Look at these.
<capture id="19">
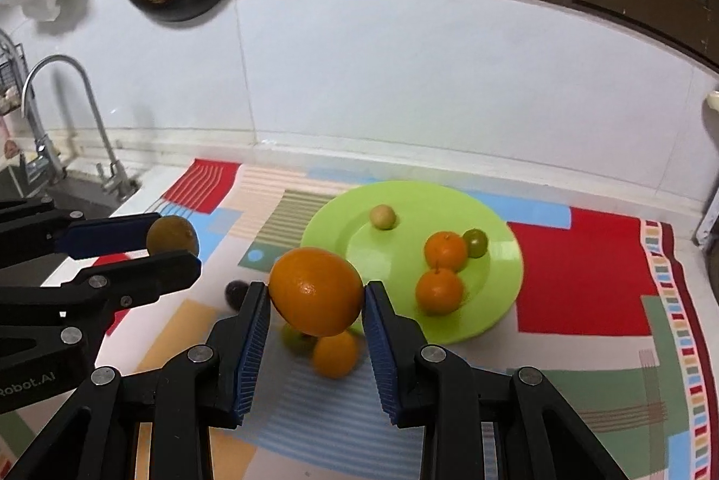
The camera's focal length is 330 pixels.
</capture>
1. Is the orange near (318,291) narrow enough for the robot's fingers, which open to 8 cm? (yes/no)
yes
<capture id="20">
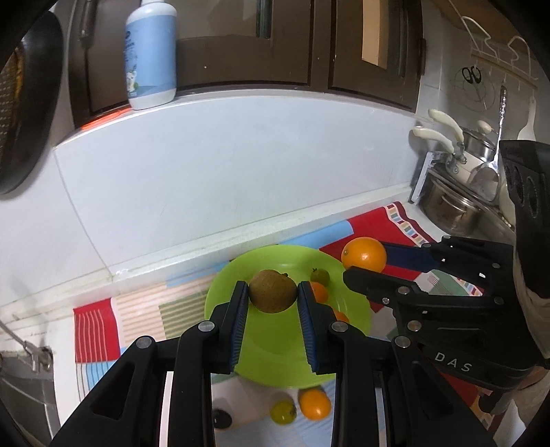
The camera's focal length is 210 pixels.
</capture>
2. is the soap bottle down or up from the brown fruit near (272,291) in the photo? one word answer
up
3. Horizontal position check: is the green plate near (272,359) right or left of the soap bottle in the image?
right
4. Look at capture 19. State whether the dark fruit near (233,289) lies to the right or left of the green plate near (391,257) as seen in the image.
left
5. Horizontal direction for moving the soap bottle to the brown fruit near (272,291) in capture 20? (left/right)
right
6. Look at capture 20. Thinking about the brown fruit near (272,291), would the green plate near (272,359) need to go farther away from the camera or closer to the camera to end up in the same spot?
closer
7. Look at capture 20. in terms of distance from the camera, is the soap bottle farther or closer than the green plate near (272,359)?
closer
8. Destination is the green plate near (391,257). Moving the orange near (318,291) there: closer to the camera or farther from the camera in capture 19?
farther
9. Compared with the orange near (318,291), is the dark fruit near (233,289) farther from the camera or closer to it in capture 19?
farther
